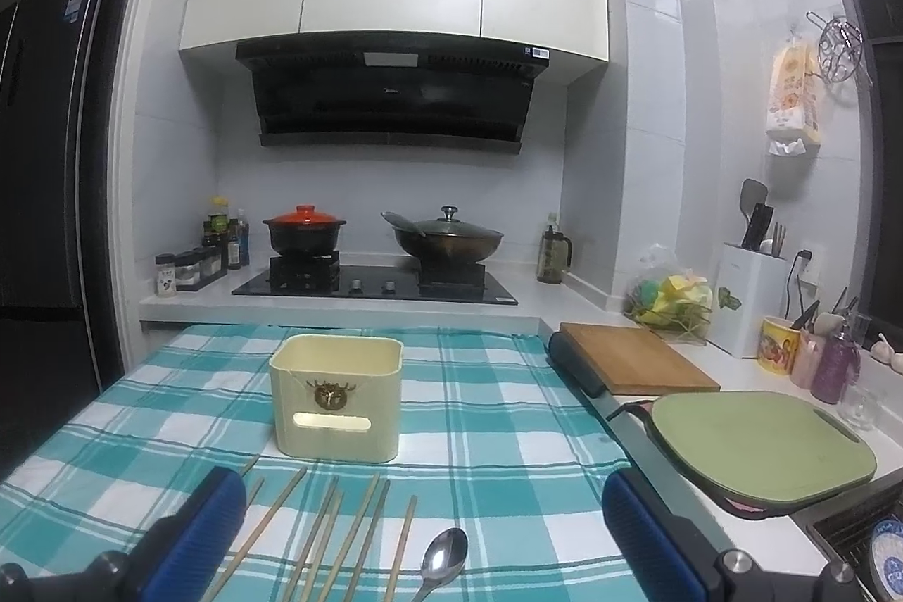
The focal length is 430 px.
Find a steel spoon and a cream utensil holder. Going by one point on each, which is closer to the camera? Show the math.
Steel spoon: pixel (447, 555), depth: about 37.1 cm
Cream utensil holder: pixel (337, 386), depth: about 49.5 cm
Comparison: 37.1 < 49.5
Answer: steel spoon
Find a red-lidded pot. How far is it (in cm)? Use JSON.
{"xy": [306, 234], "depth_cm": 116.0}
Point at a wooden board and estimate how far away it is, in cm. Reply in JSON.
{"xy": [630, 360], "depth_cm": 69.6}
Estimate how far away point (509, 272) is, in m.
1.542
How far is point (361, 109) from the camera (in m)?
1.214
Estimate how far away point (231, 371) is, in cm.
75.6
